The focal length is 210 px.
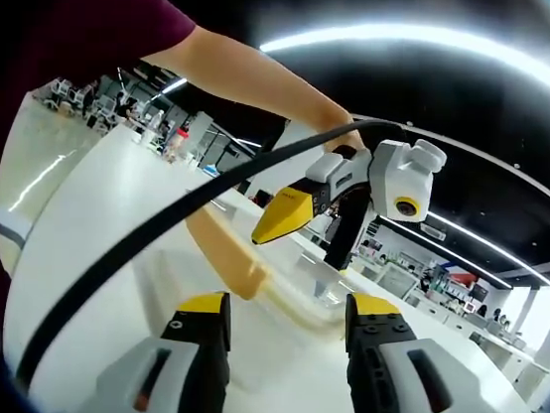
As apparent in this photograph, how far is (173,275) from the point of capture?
0.588ft

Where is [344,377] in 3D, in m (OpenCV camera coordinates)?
(0.065, 0.169, 0.146)

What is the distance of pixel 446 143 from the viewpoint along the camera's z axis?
2.138 m

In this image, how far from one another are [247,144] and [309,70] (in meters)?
2.640

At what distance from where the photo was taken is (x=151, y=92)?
4900 millimetres

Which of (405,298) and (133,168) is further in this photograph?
(405,298)

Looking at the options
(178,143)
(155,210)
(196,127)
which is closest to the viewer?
(155,210)

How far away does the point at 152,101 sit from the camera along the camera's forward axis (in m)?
4.979

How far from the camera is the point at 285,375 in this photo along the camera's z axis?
0.412 ft

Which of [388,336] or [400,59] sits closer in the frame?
[388,336]

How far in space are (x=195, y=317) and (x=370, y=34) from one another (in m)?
2.134

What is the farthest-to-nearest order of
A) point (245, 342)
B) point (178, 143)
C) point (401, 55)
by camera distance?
point (401, 55), point (178, 143), point (245, 342)

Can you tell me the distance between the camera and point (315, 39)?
1671 millimetres

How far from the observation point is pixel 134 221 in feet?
0.712

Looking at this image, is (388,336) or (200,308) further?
(200,308)

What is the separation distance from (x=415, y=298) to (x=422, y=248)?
380.4 centimetres

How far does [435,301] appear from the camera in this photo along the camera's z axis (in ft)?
6.681

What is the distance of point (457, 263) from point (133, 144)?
6904 millimetres

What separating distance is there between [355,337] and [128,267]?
17.4 centimetres

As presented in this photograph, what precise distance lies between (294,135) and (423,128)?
2.105 meters

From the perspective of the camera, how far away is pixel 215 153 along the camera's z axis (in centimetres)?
511.6

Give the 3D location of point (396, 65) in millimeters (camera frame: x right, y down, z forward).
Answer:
(1345, -1614, 1668)

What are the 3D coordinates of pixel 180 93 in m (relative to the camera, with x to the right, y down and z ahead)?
(-2.830, -3.272, 5.046)
